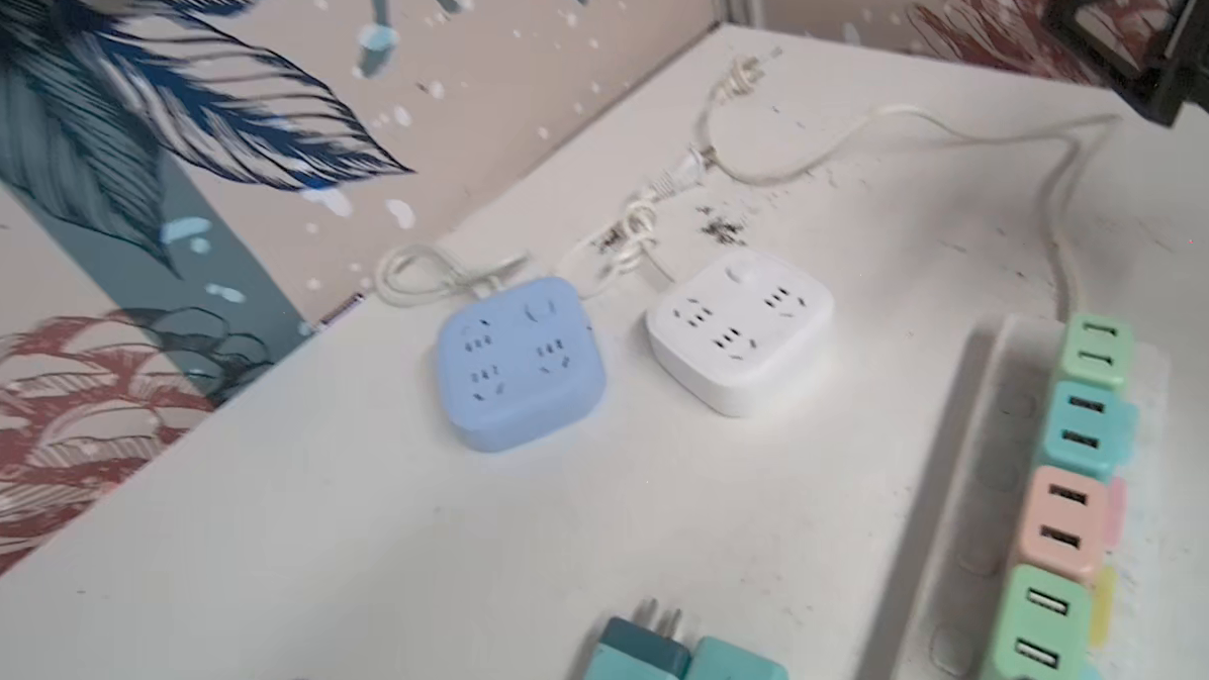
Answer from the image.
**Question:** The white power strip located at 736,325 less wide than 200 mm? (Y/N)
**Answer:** Y

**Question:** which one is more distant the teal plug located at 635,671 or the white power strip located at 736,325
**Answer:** The white power strip

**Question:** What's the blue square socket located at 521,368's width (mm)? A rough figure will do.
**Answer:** 98 mm

